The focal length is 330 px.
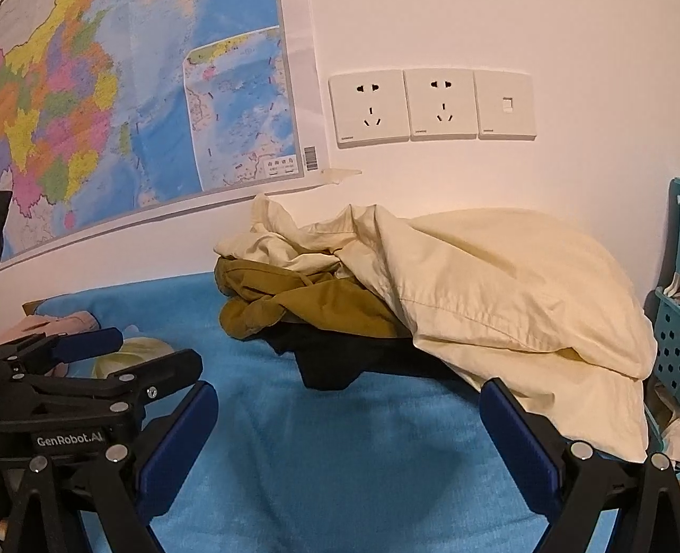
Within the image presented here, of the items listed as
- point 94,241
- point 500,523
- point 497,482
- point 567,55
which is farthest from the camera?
point 94,241

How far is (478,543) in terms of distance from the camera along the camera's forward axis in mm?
152

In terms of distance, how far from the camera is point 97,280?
45.5 centimetres

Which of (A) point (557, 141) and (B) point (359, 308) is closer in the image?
(B) point (359, 308)

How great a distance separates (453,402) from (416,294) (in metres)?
0.119

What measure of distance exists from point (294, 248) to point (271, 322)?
0.265 ft

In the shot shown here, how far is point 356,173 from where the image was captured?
1.272ft

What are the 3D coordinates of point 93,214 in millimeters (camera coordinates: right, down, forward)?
(-388, -103, 404)

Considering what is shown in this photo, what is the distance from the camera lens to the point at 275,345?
32.3 centimetres

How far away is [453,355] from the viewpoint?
0.195 meters

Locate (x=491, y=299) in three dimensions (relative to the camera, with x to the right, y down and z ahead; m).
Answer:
(0.100, 0.014, 0.200)

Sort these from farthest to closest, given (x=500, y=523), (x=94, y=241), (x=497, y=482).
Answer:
1. (x=94, y=241)
2. (x=497, y=482)
3. (x=500, y=523)

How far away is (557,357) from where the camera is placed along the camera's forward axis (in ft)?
0.603

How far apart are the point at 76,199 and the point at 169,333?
0.913 ft

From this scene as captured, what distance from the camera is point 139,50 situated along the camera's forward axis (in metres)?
0.296

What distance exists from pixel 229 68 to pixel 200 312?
32.9cm

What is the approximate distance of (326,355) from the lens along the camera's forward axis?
0.932ft

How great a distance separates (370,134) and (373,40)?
4.72 inches

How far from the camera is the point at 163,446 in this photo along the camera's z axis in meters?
0.071

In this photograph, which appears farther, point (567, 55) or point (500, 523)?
point (567, 55)

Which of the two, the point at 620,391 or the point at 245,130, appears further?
the point at 245,130

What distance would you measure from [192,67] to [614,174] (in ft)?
2.022

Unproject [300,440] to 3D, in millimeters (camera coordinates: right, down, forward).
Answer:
(-35, 139, 256)
